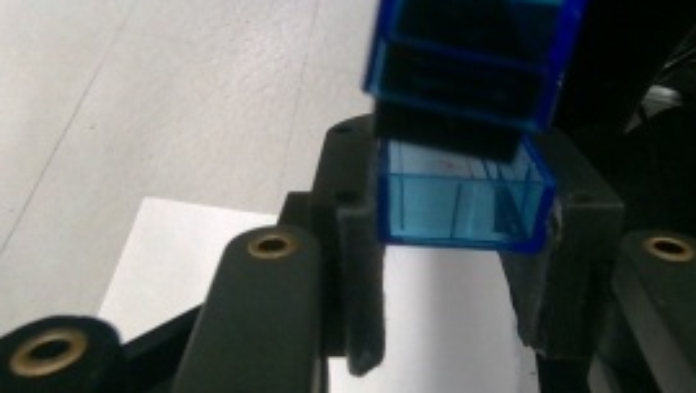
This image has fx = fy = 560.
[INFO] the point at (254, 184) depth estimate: 244 mm.
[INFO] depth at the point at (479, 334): 213 mm.
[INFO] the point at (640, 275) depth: 71 mm.
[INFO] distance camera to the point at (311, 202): 88 mm.
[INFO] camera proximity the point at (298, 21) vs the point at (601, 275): The point at (601, 275).
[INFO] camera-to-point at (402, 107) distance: 95 mm.
